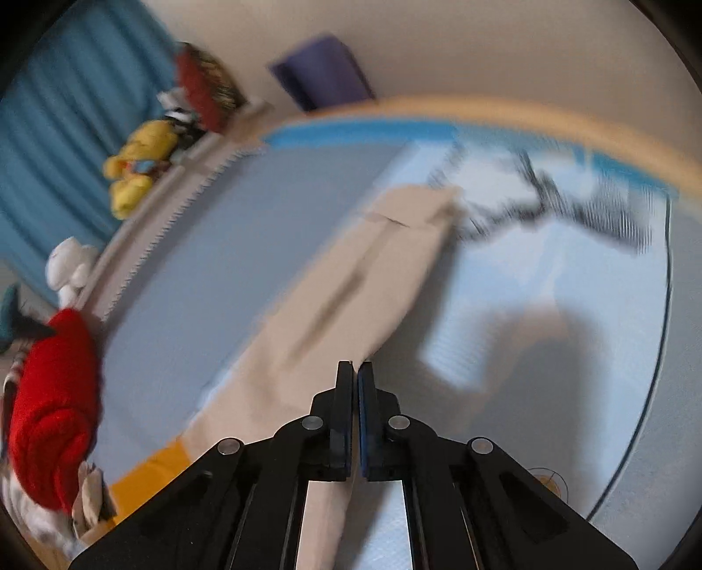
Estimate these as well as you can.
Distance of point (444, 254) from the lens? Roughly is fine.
Approximately 8 inches
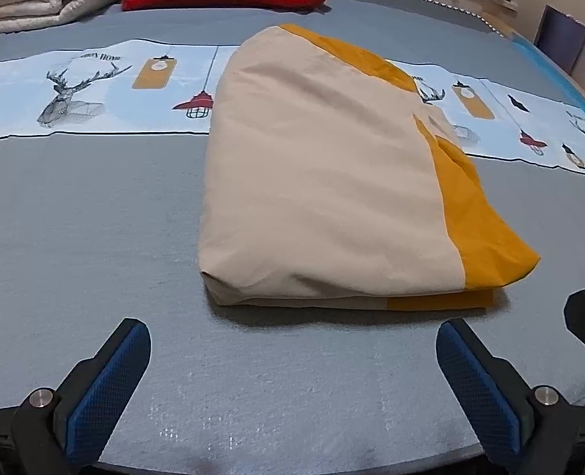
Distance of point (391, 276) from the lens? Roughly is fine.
Approximately 10 inches
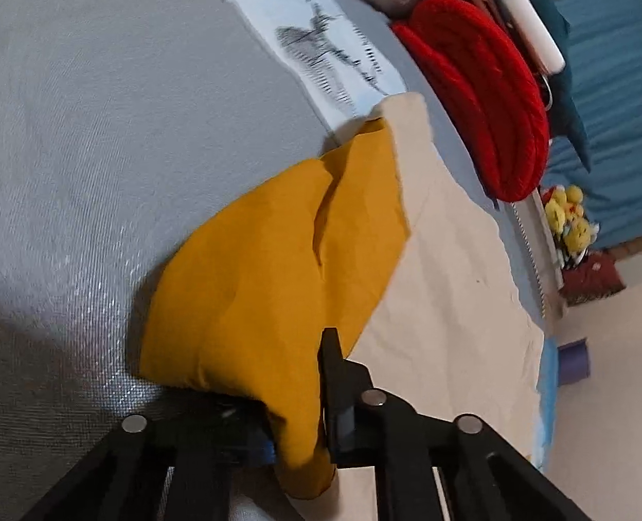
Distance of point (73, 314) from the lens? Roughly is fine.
Approximately 4 inches
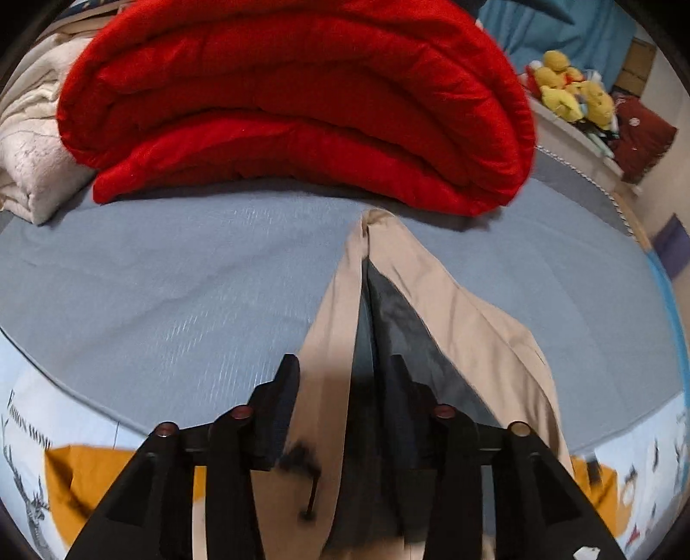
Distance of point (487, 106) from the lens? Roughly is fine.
Approximately 7 inches
